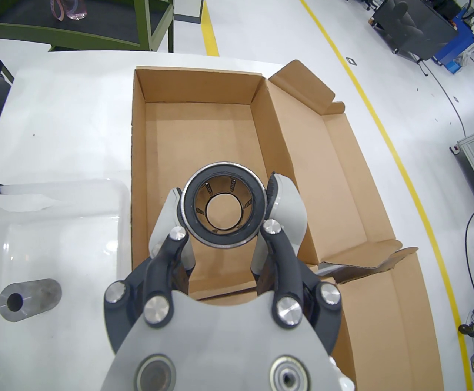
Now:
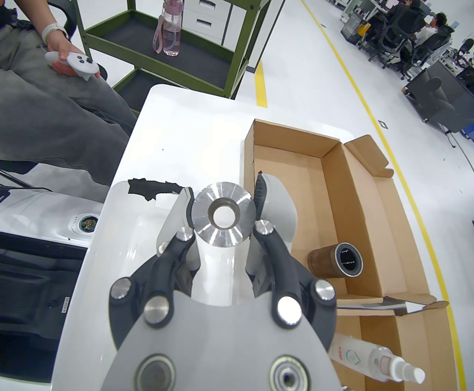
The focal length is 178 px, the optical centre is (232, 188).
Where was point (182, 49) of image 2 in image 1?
[90, 9]
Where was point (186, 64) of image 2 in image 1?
[97, 25]
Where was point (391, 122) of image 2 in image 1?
[360, 57]
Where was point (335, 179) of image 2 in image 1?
[264, 125]
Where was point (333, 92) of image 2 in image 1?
[293, 32]
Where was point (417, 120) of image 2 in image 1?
[386, 52]
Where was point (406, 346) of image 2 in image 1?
[356, 313]
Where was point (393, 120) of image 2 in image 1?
[362, 55]
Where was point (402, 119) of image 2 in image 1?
[371, 53]
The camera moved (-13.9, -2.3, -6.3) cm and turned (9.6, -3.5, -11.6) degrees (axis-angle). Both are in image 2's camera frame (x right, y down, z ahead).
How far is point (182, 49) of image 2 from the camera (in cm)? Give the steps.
In image 1: (90, 9)
Lens distortion: too large to triangulate
Depth by eye ≈ 83.2 cm
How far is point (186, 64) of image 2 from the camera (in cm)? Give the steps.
In image 1: (97, 25)
Lens distortion: too large to triangulate
Depth by eye ≈ 79.1 cm
